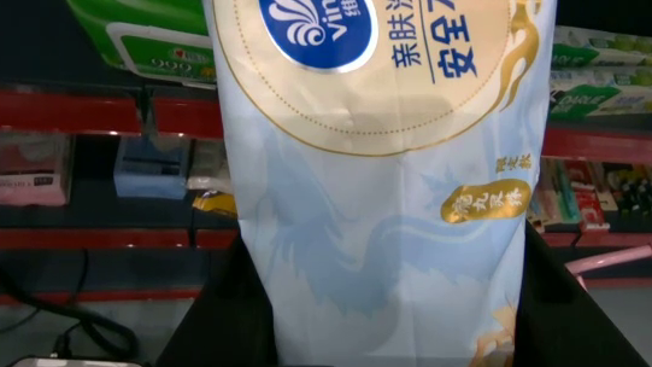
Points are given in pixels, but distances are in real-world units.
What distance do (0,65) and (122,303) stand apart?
930 millimetres

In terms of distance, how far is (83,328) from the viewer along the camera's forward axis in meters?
1.066

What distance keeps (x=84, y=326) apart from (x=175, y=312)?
8.67 inches

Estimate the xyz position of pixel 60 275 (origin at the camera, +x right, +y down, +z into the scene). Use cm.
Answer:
(-68.1, 23.9, 104.1)

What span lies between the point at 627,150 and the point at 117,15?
0.577m

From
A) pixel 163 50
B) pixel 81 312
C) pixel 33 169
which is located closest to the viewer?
pixel 163 50

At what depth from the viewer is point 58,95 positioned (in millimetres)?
365

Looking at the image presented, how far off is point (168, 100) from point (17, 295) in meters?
0.953

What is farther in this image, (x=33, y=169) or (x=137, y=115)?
(x=33, y=169)

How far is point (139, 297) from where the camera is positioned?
110.0cm

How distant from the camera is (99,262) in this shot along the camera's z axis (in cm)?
107.2

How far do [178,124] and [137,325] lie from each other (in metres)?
0.938

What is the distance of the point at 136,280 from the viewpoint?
107.4cm

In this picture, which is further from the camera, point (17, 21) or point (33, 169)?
point (33, 169)

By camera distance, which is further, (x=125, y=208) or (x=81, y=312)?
(x=81, y=312)

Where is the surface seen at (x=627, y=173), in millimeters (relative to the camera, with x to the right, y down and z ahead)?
(774, -26, 978)

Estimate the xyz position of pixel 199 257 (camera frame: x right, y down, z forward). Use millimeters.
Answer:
(-350, 207, 1106)

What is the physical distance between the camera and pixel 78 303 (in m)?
1.083

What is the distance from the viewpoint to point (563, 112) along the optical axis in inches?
17.81

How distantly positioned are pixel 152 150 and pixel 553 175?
2.879 feet

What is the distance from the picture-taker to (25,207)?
0.715 metres

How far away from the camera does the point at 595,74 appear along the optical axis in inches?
16.65

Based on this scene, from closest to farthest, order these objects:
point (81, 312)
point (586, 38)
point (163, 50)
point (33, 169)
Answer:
point (163, 50) < point (586, 38) < point (33, 169) < point (81, 312)
